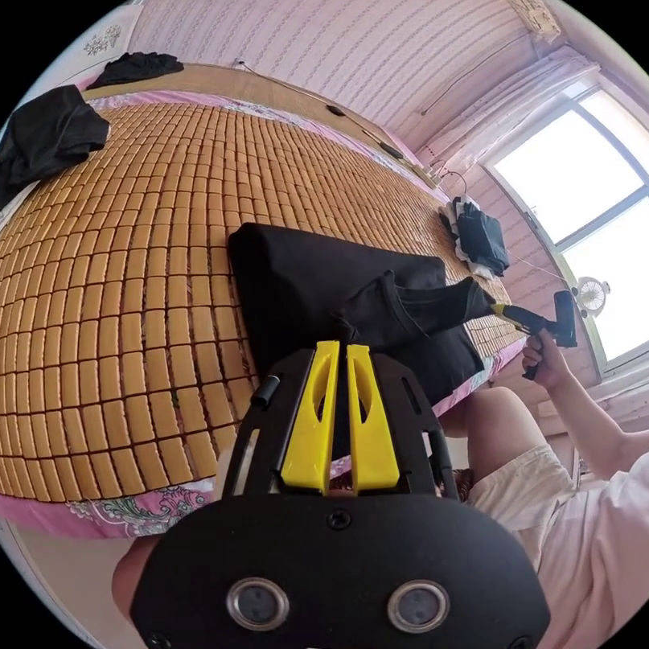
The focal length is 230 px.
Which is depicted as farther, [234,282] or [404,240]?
[404,240]

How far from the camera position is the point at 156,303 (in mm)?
201

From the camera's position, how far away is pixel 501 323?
0.727 meters

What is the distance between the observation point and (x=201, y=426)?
0.174m

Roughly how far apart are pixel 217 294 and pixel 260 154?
1.265 feet

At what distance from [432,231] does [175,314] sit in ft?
2.652

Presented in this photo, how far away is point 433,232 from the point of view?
0.721 metres

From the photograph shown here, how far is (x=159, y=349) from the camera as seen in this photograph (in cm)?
18.5

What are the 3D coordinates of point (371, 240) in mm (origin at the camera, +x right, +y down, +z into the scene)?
(97, -182, 463)

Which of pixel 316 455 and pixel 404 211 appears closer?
pixel 316 455

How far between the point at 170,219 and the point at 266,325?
0.202 m

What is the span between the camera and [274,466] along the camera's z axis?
0.198 ft

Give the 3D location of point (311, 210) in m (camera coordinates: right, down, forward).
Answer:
(-0.028, -0.217, 0.405)

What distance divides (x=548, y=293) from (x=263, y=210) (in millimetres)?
1942

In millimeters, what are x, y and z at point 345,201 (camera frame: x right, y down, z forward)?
(43, -289, 490)

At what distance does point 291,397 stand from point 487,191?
2.256m

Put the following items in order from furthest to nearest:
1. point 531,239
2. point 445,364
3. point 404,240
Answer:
point 531,239 → point 404,240 → point 445,364

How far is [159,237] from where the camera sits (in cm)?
22.9

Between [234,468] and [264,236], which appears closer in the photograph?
[234,468]

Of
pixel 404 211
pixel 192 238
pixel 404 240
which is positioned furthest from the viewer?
pixel 404 211

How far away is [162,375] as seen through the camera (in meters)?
0.177

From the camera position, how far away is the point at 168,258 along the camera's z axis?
0.226m

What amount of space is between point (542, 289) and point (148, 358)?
2091 millimetres
